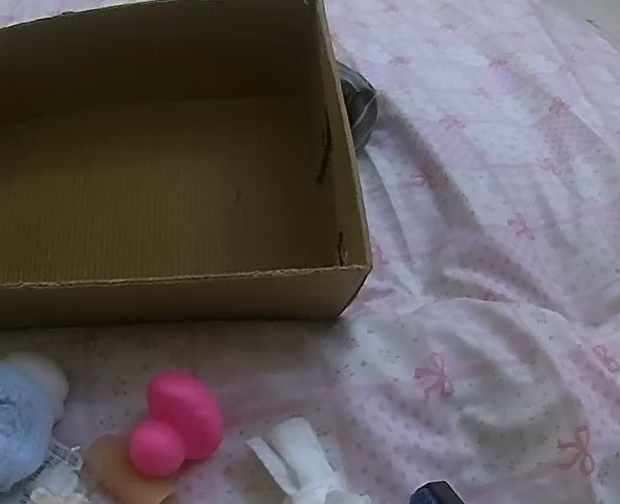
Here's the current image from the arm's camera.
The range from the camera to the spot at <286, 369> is 268 millimeters.
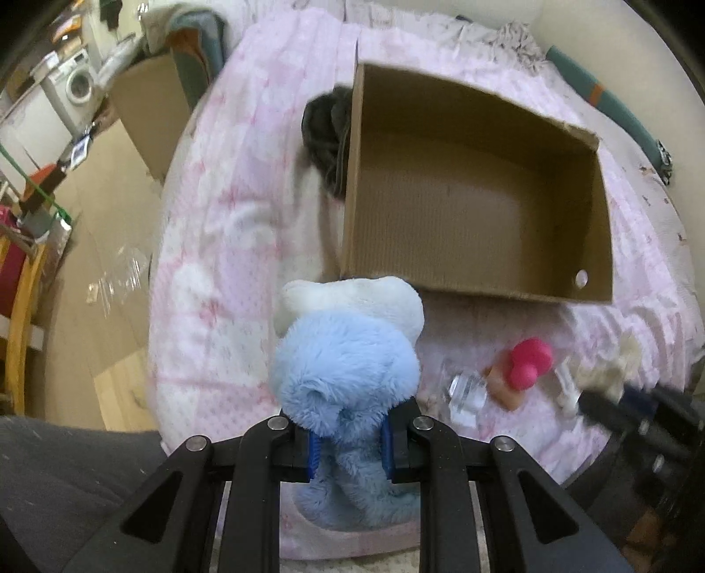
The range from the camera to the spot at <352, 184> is 165 millimeters.
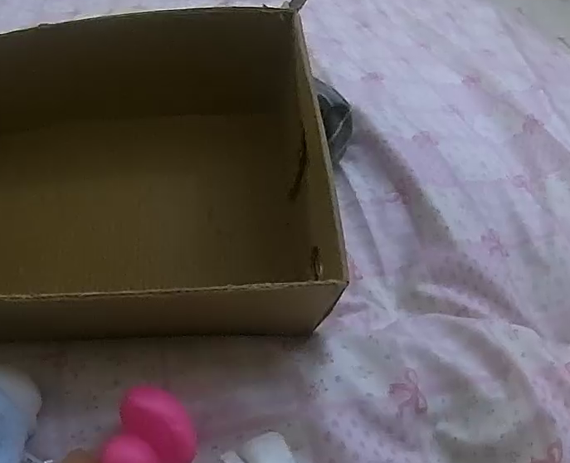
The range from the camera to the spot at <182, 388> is 260 millimeters.
